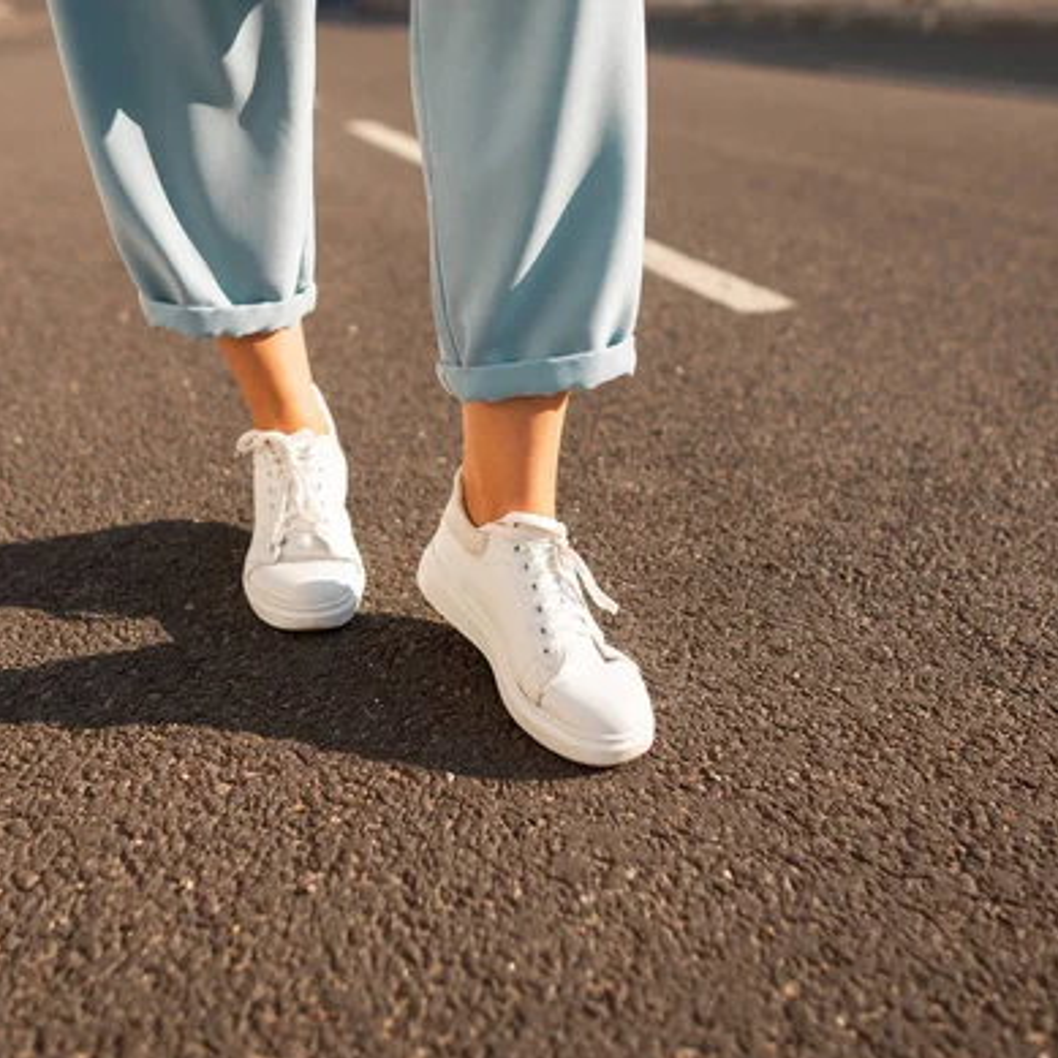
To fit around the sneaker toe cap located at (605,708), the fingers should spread 9 cm.
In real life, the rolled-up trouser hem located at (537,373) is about 14 cm long.
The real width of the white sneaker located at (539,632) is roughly 10 cm.
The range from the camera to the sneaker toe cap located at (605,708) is 117 cm.
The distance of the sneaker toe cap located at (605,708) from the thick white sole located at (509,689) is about 9 cm.
